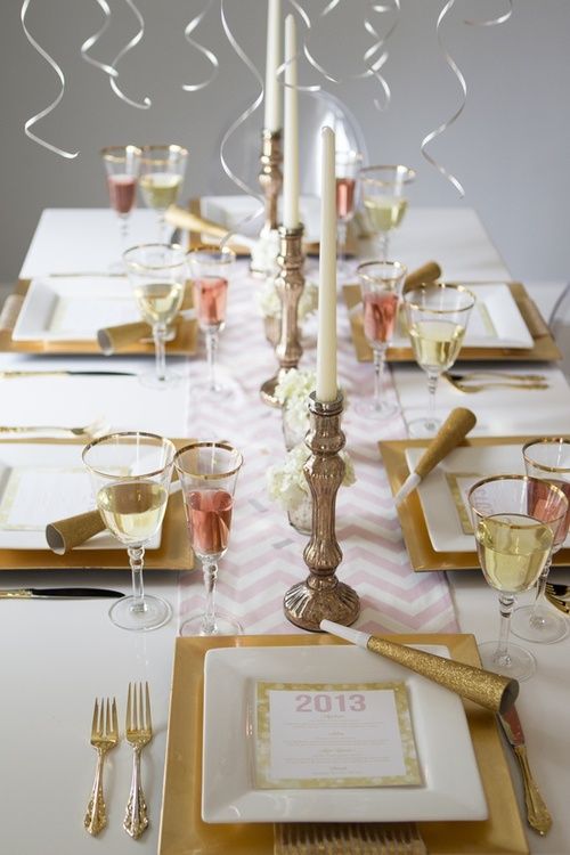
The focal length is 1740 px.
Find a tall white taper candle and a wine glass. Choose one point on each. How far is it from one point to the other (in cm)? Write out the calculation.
Tall white taper candle: pixel (328, 274), depth ≈ 177.7 cm
Wine glass: pixel (514, 551), depth ≈ 178.8 cm
Difference across the image ≈ 34.2 cm
Depth difference = 178.8 − 177.7 = 1.1 cm
Total distance = √(difference across the image² + depth difference²) = √(34.2² + 1.1²) = 34.2 cm
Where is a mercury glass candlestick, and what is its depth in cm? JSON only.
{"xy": [324, 534], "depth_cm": 192.6}
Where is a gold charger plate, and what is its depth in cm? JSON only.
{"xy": [475, 355], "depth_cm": 258.3}
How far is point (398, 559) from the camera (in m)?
2.050
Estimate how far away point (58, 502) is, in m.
2.120
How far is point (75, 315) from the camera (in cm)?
275.2
